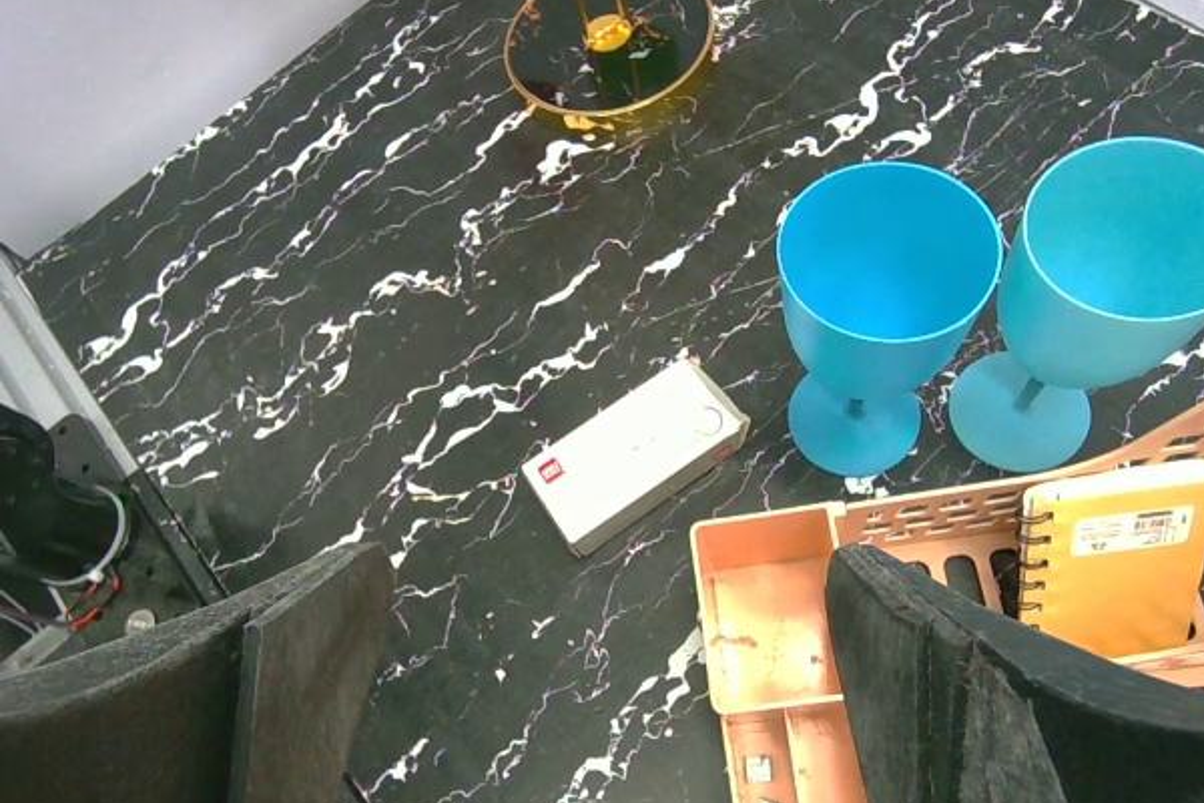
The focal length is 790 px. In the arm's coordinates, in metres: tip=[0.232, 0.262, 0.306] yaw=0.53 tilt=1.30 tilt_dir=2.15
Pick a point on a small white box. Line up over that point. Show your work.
Small white box: pixel (675, 426)
Spot straight below the gripper: (704, 696)
Gap right in the picture ≈ -0.014 m
Gap up in the picture ≈ 0.150 m
Picture right, in the arm's axes = (cos(yaw), sin(yaw)) = (cos(0.53), sin(0.53)) = (0.863, 0.506)
Picture up, in the arm's axes = (-sin(yaw), cos(yaw)) = (-0.506, 0.863)
Move = gap right × picture right + gap up × picture up = -0.014 × (0.863, 0.506) + 0.150 × (-0.506, 0.863) = (-0.088, 0.122) m
Target = tip + move = (0.232, 0.262) + (-0.088, 0.122) = (0.144, 0.384) m
Distance to move = √((-0.088)² + 0.122²) = 0.150 m
Lined up already (within 0.02 m)? 0.150 ≥ 0.02, so no
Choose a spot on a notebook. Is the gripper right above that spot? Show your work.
Notebook: pixel (1112, 541)
Spot straight below the gripper: (704, 696)
Gap right in the picture ≈ 0.180 m
Gap up in the picture ≈ 0.062 m
Picture right, in the arm's axes = (cos(yaw), sin(yaw)) = (cos(0.53), sin(0.53)) = (0.863, 0.506)
Picture up, in the arm's axes = (-sin(yaw), cos(yaw)) = (-0.506, 0.863)
Move = gap right × picture right + gap up × picture up = 0.180 × (0.863, 0.506) + 0.062 × (-0.506, 0.863) = (0.124, 0.145) m
Target = tip + move = (0.232, 0.262) + (0.124, 0.145) = (0.356, 0.407) m
Distance to move = √(0.124² + 0.145²) = 0.191 m
Lined up (within 0.02 m)? 0.191 ≥ 0.02, so no
